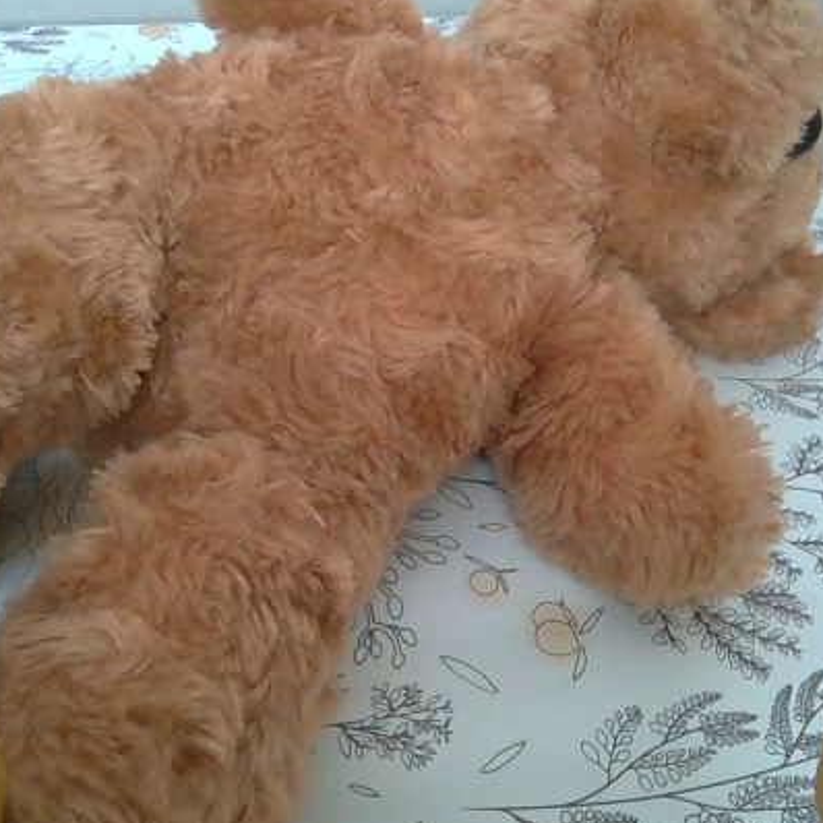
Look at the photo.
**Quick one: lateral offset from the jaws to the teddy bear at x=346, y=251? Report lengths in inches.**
Left: 0.5 inches.

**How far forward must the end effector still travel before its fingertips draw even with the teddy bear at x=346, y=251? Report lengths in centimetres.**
8.6 centimetres.

